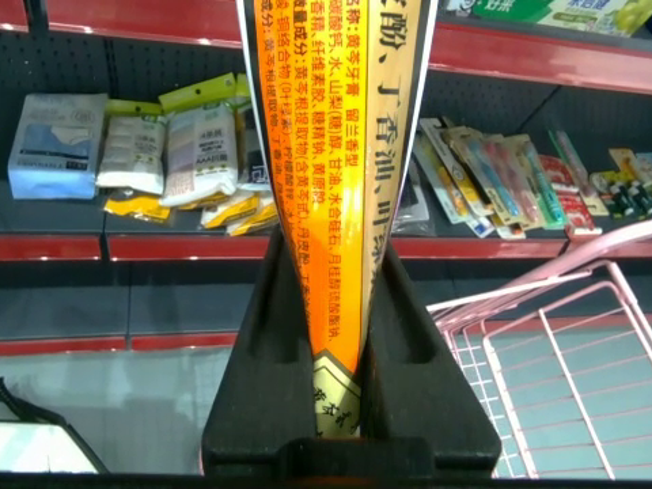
depth check: point 52,135 vs point 53,322, which is farther point 53,322
Point 133,425 or point 170,237: which one is nearer the camera? point 170,237
I want to know how far point 443,148 is from the camera. I need it in centimeters. Leave out the unit. 89.5
Pick the nearer of point 121,378 and point 79,72. point 79,72
Report the point-to-point distance between point 443,148 and point 79,72. I need it in centimeters. Leave out the unit. 67.7
How far is it from point 52,135 over to point 133,425? I need it in centimeters. Leave out the unit. 68.5
How far does point 170,237 sit from point 121,378? I need it in centimeters. Leave out the unit. 53.1
